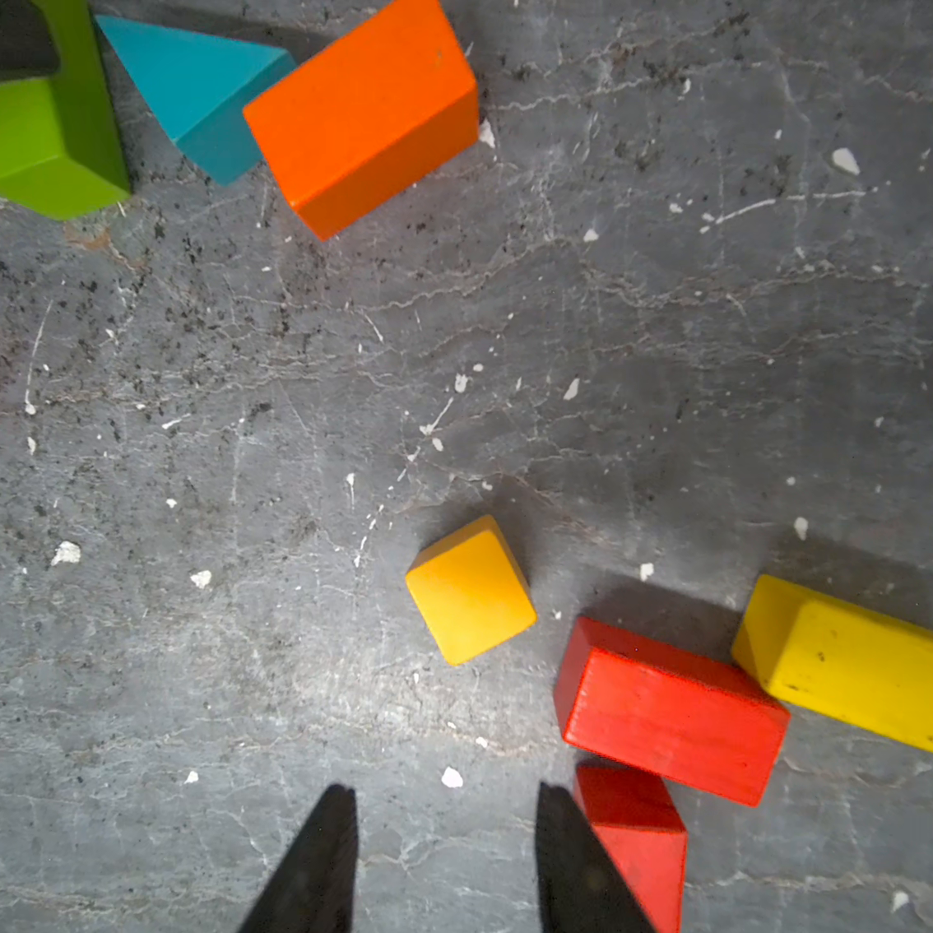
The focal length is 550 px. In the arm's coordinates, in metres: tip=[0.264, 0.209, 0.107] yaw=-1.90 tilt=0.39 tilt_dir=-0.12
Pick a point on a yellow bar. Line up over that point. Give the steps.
Yellow bar: at (870, 666)
Going straight down, the gripper lands at: (481, 660)
Gap right in the image ≈ 0.109 m
Gap up in the image ≈ 0.001 m
Image right, in the arm's axes = (cos(yaw), sin(yaw)) = (cos(-1.90), sin(-1.90)) = (-0.323, -0.946)
Image up, in the arm's axes = (-sin(yaw), cos(yaw)) = (0.946, -0.323)
Move = gap right * image right + gap up * image up = 0.109 * (-0.323, -0.946) + 0.001 * (0.946, -0.323) = (-0.034, -0.103) m
Goal = tip + move = (0.264, 0.209) + (-0.034, -0.103) = (0.230, 0.106) m
Length of the move = sqrt((-0.034)^2 + (-0.103)^2) = 0.108 m
Lined up already (within 0.02 m)? 0.108 >= 0.02, so no
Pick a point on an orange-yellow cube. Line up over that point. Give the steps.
Orange-yellow cube: at (469, 590)
Going straight down, the gripper lands at: (481, 660)
Gap right in the image ≈ -0.004 m
Gap up in the image ≈ 0.020 m
Image right, in the arm's axes = (cos(yaw), sin(yaw)) = (cos(-1.90), sin(-1.90)) = (-0.323, -0.946)
Image up, in the arm's axes = (-sin(yaw), cos(yaw)) = (0.946, -0.323)
Move = gap right * image right + gap up * image up = -0.004 * (-0.323, -0.946) + 0.020 * (0.946, -0.323) = (0.020, -0.003) m
Goal = tip + move = (0.264, 0.209) + (0.020, -0.003) = (0.284, 0.206) m
Length of the move = sqrt(0.020^2 + (-0.003)^2) = 0.02022 m
Lined up already (within 0.02 m)? 0.02022 >= 0.02, so no
